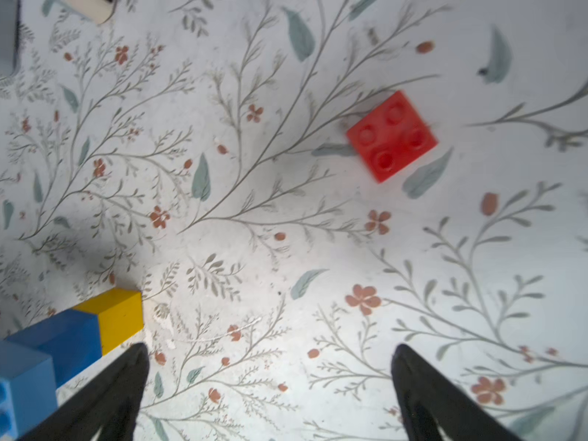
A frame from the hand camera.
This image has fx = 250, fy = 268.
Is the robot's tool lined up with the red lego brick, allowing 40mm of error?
No
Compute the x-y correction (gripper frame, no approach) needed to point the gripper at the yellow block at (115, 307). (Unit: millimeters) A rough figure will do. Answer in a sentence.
You'd move 128mm to the left and 62mm down.
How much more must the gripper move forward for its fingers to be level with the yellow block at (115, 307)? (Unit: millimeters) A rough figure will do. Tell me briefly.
84mm more.
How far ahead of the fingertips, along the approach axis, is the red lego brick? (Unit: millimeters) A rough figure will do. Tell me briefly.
67mm or so.
